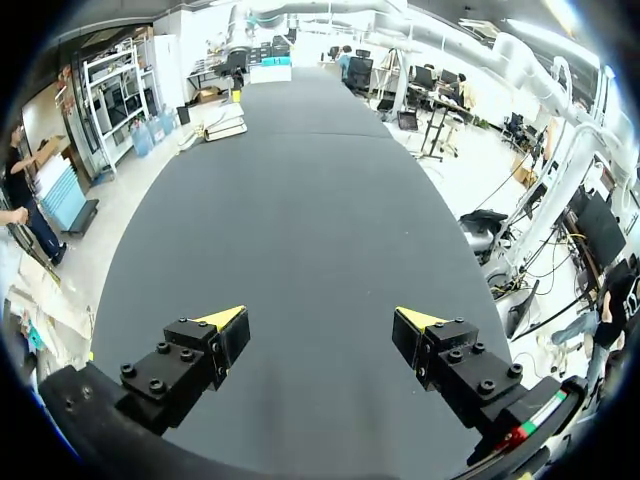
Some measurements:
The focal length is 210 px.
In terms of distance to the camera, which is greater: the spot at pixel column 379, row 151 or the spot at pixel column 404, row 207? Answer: The spot at pixel column 379, row 151
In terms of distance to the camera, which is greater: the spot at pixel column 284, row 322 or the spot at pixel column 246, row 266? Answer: The spot at pixel column 246, row 266
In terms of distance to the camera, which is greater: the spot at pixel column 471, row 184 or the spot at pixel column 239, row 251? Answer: The spot at pixel column 471, row 184
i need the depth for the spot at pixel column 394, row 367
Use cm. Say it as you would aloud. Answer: Twenty-one centimetres
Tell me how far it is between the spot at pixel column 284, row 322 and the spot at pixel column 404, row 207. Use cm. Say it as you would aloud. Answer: Thirty centimetres
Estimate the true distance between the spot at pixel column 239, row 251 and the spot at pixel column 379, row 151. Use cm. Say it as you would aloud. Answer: Forty-four centimetres
